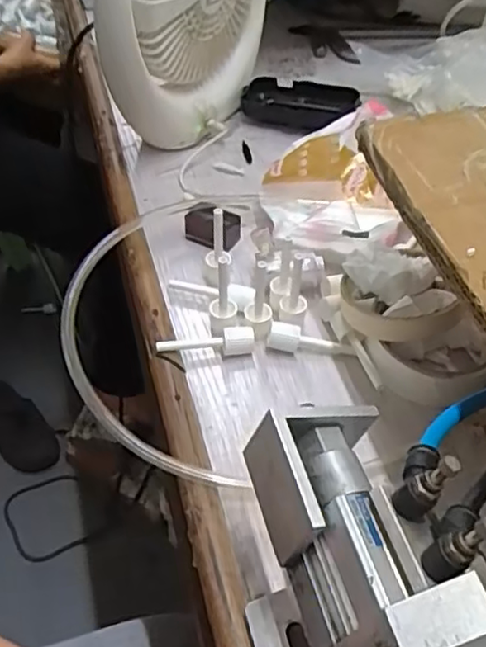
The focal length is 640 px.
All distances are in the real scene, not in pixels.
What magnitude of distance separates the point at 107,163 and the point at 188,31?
130 mm

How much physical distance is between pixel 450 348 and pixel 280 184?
0.614ft

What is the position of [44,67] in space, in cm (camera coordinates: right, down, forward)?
(-29.2, -37.8, 95.4)

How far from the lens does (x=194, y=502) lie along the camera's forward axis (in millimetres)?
353

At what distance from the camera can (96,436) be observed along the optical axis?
1.126 meters

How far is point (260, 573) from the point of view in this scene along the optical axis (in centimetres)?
33.3

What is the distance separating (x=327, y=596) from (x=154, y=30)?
43.5cm

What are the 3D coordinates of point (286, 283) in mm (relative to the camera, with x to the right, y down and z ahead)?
(31, -28, 452)

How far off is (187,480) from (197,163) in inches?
12.79

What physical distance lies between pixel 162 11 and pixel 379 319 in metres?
0.293

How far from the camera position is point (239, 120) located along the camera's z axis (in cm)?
62.9

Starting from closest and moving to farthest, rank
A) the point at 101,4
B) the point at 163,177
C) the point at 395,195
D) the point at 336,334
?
the point at 395,195 → the point at 336,334 → the point at 101,4 → the point at 163,177

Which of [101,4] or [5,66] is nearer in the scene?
[101,4]

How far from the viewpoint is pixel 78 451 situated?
1.147 metres

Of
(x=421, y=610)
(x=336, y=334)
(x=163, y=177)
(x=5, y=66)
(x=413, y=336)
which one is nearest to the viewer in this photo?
(x=421, y=610)

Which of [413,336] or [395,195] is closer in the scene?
[395,195]

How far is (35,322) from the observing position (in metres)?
1.391

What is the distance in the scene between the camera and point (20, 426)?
1.211 meters

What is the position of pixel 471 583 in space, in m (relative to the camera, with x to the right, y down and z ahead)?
(0.081, 0.092, 0.222)

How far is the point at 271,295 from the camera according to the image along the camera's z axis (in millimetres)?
450

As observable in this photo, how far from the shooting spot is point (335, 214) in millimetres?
473

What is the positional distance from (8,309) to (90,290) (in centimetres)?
67.4

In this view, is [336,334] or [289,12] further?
[289,12]
